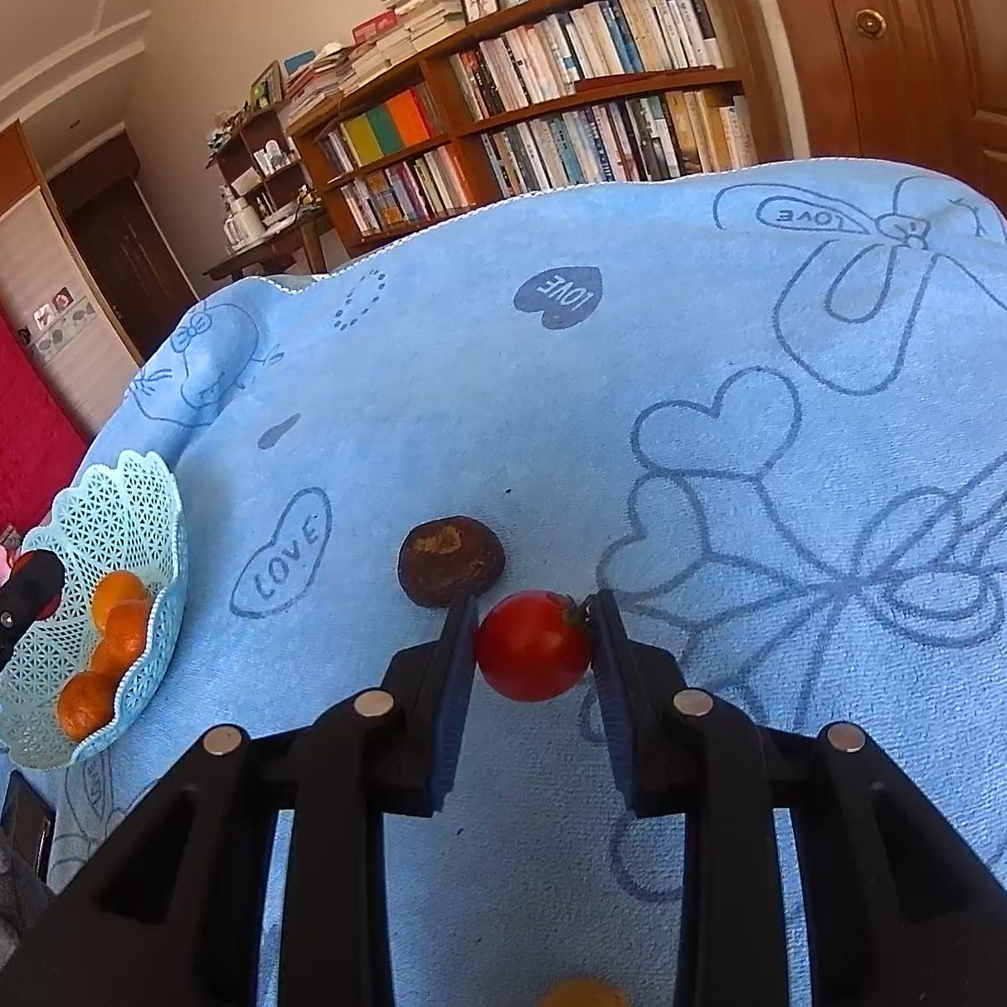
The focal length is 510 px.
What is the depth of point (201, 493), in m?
0.306
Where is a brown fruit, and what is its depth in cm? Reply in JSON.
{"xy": [447, 556], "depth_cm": 18.3}
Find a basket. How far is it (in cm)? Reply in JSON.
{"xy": [120, 518], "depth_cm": 27.3}
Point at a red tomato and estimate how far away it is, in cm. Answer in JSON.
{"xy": [535, 641], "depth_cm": 11.2}
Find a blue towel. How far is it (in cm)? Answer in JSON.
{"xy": [853, 458], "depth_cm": 17.0}
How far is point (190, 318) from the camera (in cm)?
37.8
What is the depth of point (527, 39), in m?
0.895
